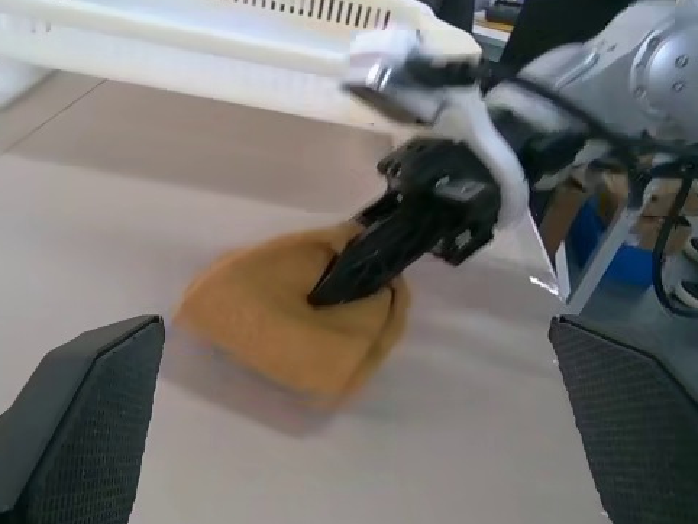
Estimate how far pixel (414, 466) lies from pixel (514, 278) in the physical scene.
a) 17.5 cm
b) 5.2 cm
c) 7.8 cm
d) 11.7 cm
a)
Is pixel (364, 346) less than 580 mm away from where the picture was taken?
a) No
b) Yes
b)
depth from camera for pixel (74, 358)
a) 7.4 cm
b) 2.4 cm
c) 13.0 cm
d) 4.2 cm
a)
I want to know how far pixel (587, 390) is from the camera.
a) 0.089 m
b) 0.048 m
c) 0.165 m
a)
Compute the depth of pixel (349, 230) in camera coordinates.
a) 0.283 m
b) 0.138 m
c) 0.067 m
a)
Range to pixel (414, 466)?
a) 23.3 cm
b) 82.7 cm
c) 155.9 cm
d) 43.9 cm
a)
